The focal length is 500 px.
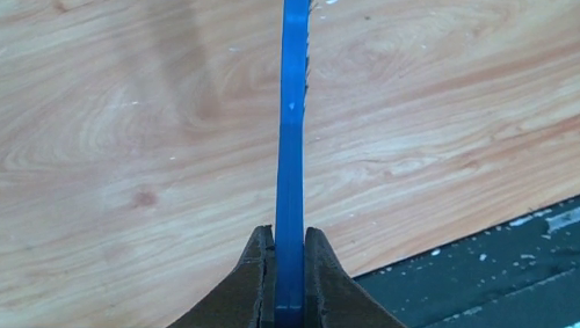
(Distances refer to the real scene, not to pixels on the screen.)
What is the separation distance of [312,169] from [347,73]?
77mm

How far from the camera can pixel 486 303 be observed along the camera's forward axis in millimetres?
429

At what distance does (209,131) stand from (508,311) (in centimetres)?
30.1

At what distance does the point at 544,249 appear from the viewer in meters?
0.433

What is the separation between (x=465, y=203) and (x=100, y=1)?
0.317 m

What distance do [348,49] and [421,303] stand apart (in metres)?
0.218

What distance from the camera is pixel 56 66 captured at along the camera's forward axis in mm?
342

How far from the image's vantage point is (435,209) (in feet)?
1.345

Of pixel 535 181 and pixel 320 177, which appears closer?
pixel 320 177

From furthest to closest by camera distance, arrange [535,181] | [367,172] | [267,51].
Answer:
[535,181]
[367,172]
[267,51]

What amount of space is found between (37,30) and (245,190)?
178 millimetres

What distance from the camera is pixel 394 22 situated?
0.378m

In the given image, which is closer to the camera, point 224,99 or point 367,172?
point 224,99

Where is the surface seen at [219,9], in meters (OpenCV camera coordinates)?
(-0.049, -0.108, 0.354)

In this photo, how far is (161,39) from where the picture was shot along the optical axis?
13.80 inches

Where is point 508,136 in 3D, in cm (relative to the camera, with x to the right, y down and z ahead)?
(18.0, -2.3, 41.1)

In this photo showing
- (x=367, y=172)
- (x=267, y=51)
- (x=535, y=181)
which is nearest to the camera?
(x=267, y=51)

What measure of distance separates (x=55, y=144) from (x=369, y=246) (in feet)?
0.814

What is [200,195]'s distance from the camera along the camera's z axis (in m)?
0.374

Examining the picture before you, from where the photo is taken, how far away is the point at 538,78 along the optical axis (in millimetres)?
406

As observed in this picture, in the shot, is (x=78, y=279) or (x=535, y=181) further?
(x=535, y=181)

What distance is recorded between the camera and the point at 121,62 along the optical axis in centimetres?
34.8

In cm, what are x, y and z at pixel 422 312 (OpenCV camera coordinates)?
(11.3, 12.6, 42.0)
